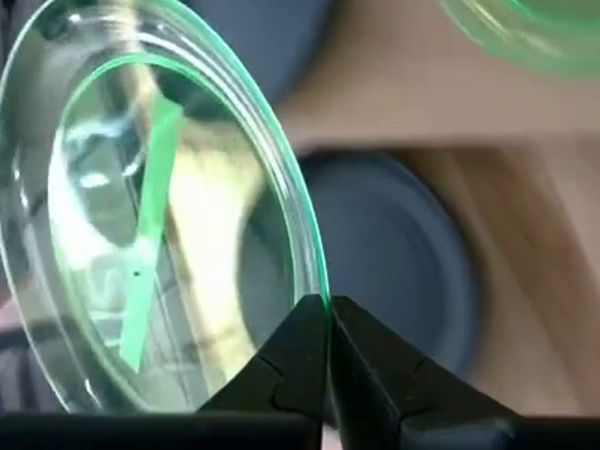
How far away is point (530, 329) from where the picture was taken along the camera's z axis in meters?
0.27

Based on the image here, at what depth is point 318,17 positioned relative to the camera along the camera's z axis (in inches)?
10.48

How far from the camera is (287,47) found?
294 millimetres

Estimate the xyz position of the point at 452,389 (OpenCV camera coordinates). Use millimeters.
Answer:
(20, 22, 64)

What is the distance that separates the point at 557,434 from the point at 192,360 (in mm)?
129

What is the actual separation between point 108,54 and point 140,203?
4.6cm

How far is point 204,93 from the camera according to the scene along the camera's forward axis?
135 millimetres

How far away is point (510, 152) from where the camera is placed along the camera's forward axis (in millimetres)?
267

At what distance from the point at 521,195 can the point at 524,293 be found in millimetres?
54

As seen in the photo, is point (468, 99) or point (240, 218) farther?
point (468, 99)

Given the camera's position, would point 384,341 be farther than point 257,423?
Yes

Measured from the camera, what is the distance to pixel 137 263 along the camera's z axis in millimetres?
155

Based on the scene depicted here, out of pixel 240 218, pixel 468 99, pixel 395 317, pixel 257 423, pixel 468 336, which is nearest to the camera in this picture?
pixel 257 423

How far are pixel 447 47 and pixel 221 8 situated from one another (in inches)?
7.17

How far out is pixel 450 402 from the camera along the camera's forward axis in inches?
2.38

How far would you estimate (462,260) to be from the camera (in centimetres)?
28.3

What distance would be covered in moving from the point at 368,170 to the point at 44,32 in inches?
8.28

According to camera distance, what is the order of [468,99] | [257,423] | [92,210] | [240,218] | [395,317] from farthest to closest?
[395,317], [468,99], [92,210], [240,218], [257,423]

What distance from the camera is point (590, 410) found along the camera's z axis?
25.1 centimetres

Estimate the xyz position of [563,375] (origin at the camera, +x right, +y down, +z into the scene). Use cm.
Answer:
(14.0, 8.0, 25.8)

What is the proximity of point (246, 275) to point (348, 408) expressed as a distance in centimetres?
6.4

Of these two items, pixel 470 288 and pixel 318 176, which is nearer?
pixel 470 288

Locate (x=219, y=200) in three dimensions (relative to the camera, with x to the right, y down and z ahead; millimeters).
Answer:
(-24, -7, 142)
